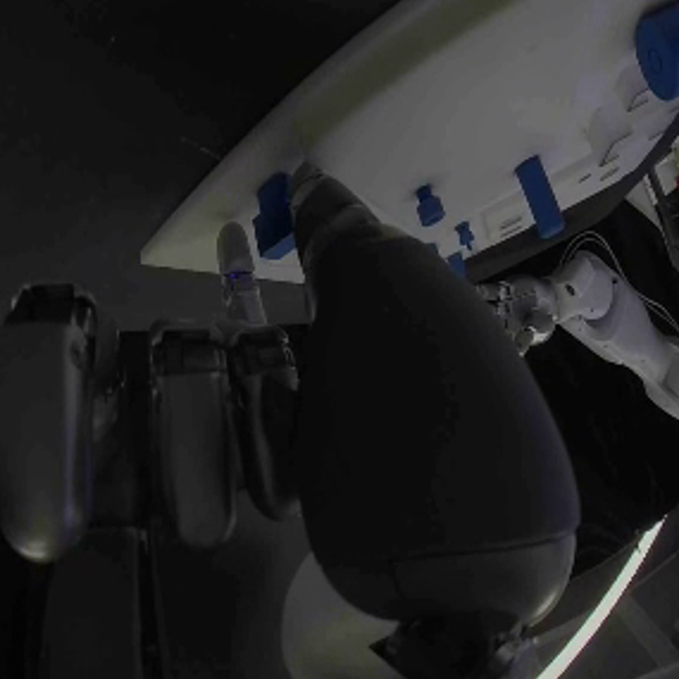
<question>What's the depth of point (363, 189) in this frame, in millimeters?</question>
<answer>137 mm.</answer>
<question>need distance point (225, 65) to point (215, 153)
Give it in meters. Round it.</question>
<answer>0.04 m.</answer>
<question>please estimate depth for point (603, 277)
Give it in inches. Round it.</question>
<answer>16 in.</answer>
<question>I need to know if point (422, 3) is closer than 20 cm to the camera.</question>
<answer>Yes.</answer>
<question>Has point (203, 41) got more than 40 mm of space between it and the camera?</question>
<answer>Yes.</answer>
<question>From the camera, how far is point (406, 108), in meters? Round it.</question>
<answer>0.10 m.</answer>
